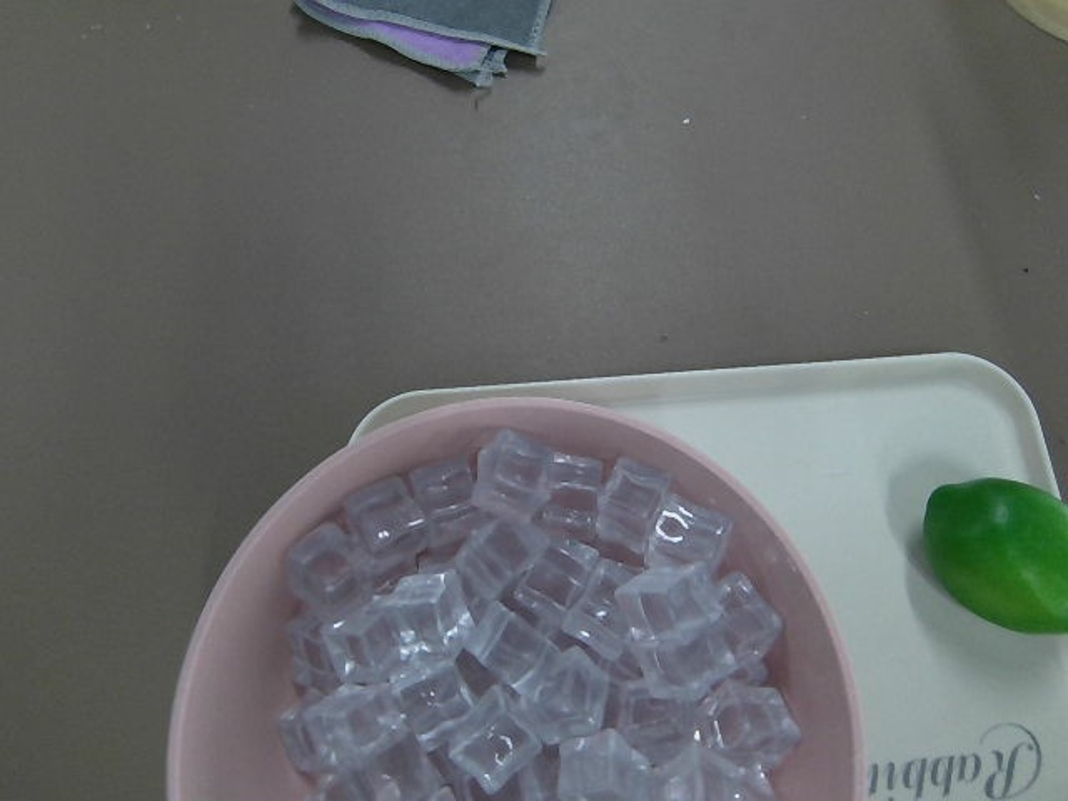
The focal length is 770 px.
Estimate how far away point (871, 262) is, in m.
0.381
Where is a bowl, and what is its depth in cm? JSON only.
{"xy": [236, 688], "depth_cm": 24.5}
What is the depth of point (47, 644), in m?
0.320
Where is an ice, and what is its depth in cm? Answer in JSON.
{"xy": [494, 743], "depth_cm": 25.3}
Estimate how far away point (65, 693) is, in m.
0.315
